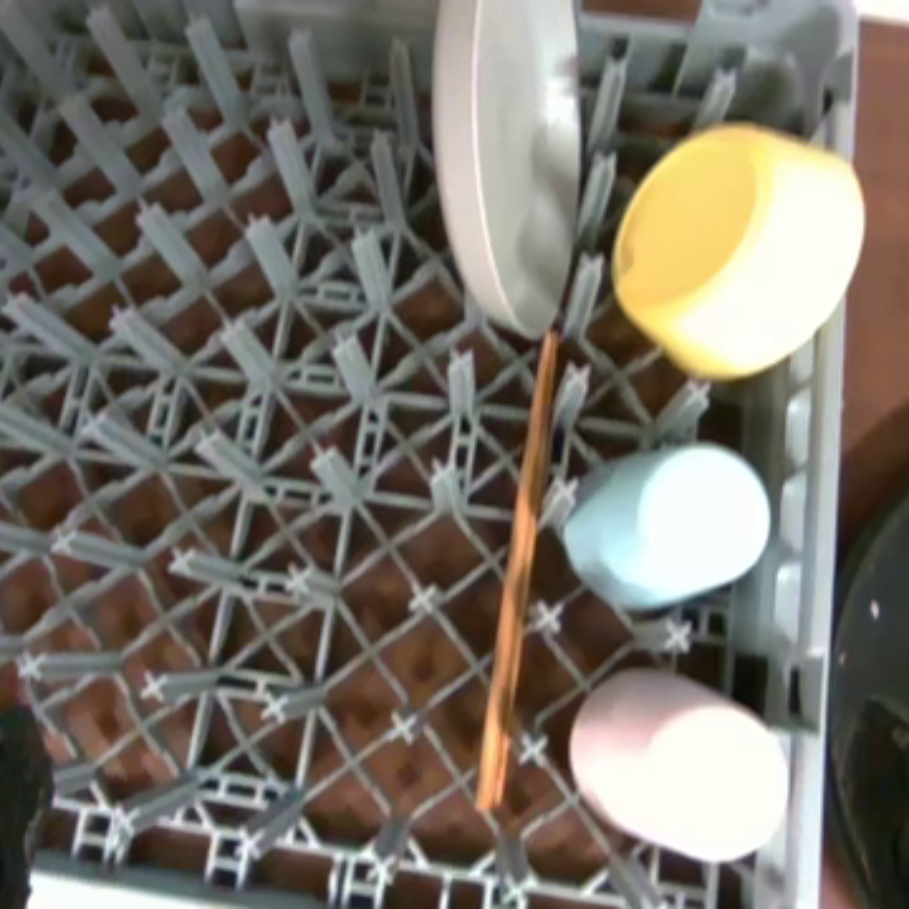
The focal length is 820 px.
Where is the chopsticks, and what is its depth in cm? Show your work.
Pixel: (518, 569)
Edges: (489, 812), (548, 331)
Apparent size = sqrt((548 - 489)^2 + (812 - 331)^2) = 485 px
Actual size ≈ 24.2 cm
Distance = focal length * actual size / apparent size = 820 * 24.2 / 485 = 40.9 cm
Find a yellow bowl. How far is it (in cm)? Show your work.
Pixel: (743, 248)
Edges: (679, 363), (792, 138)
Apparent size = sqrt((792 - 679)^2 + (363 - 138)^2) = 252 px
Actual size ≈ 10.7 cm
Distance = focal length * actual size / apparent size = 820 * 10.7 / 252 = 34.8 cm
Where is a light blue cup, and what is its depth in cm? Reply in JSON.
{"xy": [667, 523], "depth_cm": 33.1}
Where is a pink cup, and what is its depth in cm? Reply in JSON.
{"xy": [672, 766], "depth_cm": 31.4}
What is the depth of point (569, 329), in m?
0.442
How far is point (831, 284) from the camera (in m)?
0.352
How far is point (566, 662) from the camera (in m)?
0.409
